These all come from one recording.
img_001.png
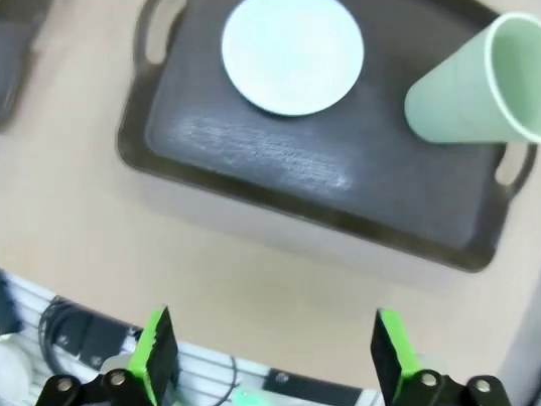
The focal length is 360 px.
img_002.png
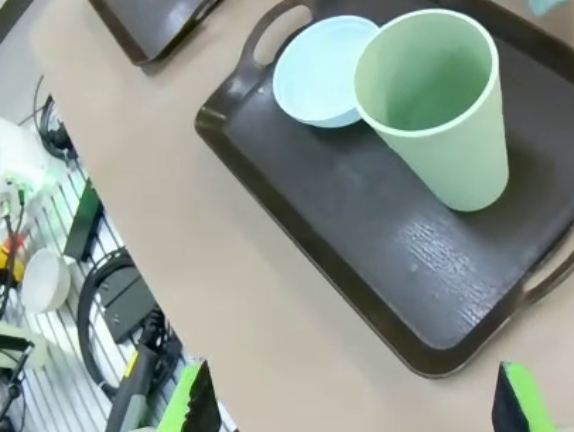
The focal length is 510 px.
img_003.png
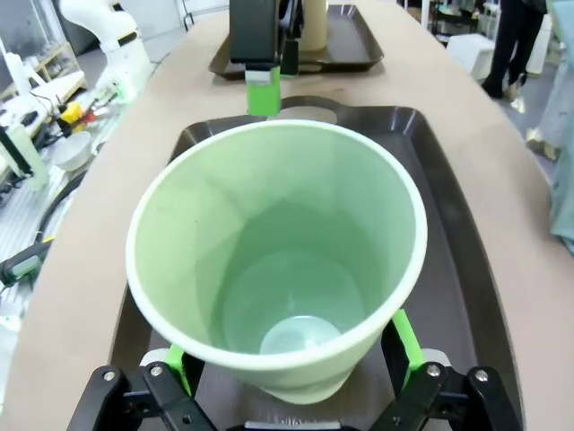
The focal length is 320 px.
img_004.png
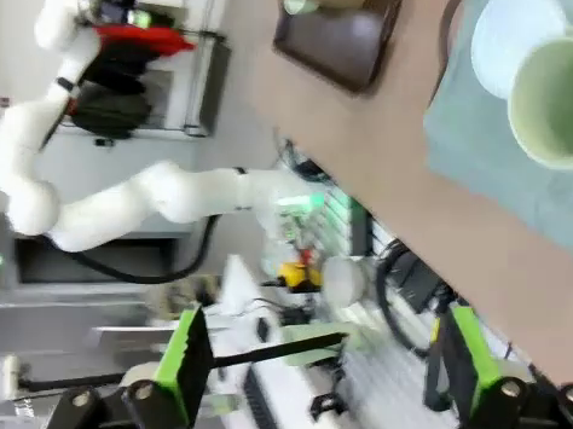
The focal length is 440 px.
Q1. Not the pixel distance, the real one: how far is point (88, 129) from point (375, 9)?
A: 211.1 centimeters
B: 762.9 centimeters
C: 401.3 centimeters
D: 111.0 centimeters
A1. C

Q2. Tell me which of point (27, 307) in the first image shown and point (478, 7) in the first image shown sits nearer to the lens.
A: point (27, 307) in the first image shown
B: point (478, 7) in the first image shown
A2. B

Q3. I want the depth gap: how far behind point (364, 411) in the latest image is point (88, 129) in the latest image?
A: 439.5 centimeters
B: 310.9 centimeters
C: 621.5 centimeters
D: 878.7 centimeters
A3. B

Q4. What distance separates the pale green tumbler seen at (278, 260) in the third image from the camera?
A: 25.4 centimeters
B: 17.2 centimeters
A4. B

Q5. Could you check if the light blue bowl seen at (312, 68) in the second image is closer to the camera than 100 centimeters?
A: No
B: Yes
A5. B

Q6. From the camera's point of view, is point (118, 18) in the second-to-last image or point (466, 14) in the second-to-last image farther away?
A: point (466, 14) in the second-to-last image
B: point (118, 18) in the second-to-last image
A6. A

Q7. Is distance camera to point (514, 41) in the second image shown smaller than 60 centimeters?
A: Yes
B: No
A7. A

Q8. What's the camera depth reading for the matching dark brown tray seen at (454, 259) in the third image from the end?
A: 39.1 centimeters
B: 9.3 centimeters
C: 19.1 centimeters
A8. A

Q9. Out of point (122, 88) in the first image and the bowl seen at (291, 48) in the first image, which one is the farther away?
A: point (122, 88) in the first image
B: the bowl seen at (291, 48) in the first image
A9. A

